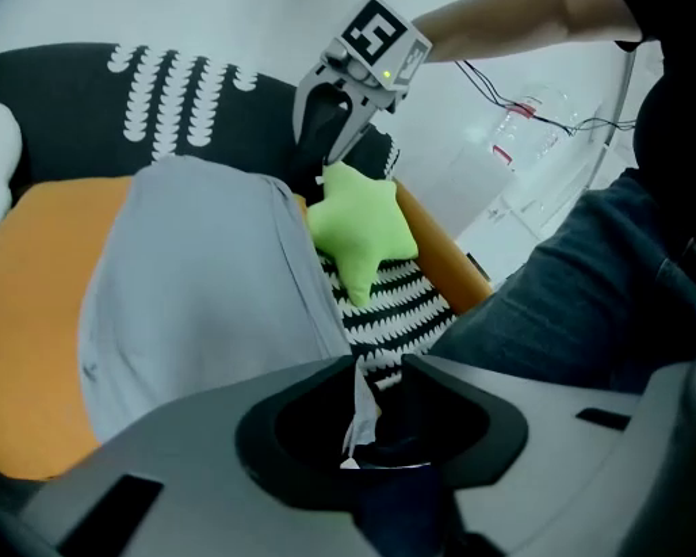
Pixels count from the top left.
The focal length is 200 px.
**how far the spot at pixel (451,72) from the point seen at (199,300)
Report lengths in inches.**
34.1

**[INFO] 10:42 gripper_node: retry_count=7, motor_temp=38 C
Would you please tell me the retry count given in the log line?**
7 retries

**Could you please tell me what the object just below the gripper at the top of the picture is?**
A green star-shaped cushion

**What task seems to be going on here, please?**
Tidying a sofa with hand-held grippers

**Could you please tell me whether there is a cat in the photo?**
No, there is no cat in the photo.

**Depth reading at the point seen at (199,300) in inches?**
5.8

